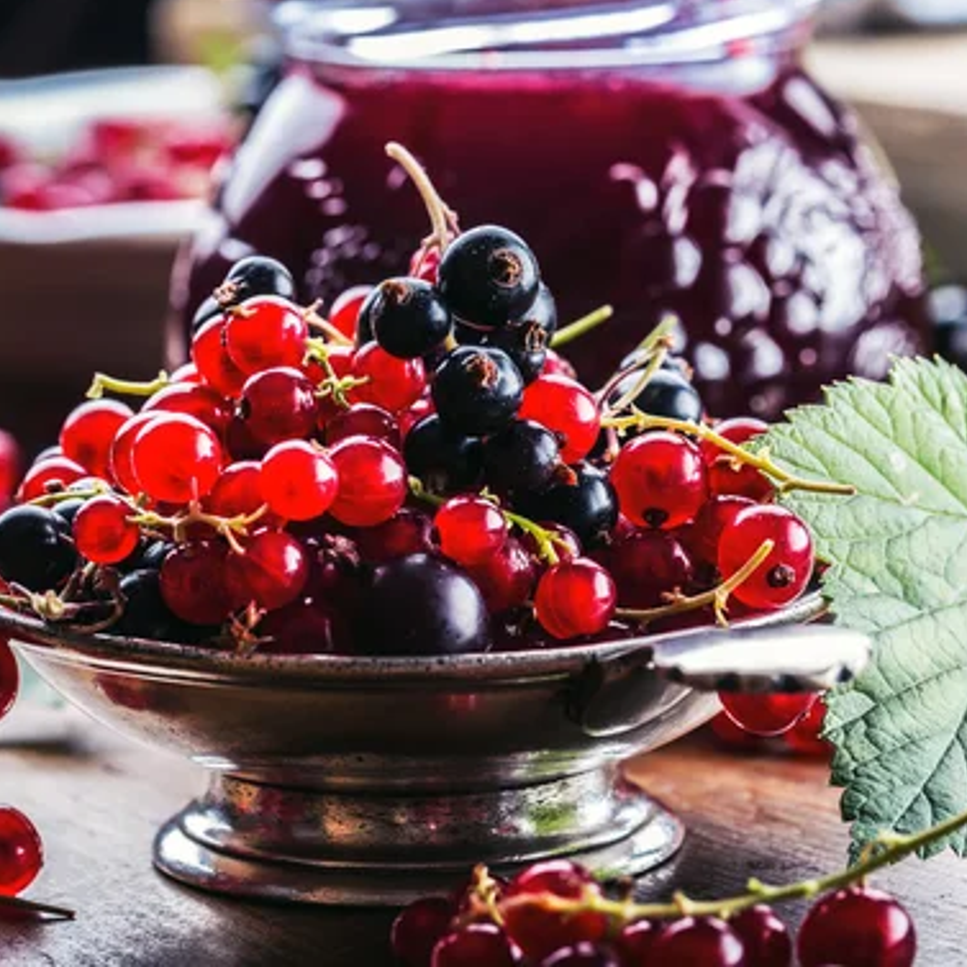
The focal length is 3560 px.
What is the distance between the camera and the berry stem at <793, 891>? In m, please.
0.383
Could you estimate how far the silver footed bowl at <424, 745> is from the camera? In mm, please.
419
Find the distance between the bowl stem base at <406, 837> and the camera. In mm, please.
436
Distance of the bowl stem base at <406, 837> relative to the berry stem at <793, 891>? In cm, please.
6.9
